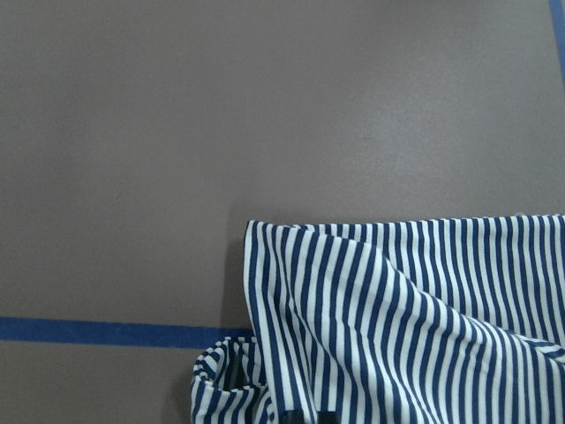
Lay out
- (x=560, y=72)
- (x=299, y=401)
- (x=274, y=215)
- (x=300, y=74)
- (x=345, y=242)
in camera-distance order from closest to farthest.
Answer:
(x=299, y=401)
(x=345, y=242)
(x=274, y=215)
(x=300, y=74)
(x=560, y=72)

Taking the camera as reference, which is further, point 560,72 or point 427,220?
point 560,72

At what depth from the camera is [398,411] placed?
16.4 cm

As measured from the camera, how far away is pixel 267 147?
0.22 meters

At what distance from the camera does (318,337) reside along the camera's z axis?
0.18 m

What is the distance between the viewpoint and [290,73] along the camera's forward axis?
0.24 m

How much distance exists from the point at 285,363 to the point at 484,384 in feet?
0.31

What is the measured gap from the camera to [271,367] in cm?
17.0

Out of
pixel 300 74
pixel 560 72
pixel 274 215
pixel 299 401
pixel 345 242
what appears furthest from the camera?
pixel 560 72

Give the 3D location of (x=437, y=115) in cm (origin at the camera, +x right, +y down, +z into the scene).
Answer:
(9.2, -5.9, 24.4)

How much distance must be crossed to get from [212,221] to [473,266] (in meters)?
0.14

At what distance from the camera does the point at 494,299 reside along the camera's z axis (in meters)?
0.21

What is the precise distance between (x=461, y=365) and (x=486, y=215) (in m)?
0.09

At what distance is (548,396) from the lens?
0.19 metres

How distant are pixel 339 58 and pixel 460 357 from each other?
17.4cm

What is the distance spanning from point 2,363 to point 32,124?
0.12 metres

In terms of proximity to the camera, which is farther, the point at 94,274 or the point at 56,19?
the point at 56,19

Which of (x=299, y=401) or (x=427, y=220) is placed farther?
(x=427, y=220)

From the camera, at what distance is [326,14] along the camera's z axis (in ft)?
0.82

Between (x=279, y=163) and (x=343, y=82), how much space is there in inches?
2.58

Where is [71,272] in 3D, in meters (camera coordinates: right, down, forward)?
(-0.098, 0.027, 0.191)

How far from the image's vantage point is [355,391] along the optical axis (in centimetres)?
17.0

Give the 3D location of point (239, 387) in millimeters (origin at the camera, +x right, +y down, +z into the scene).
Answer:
(-19, 76, 180)
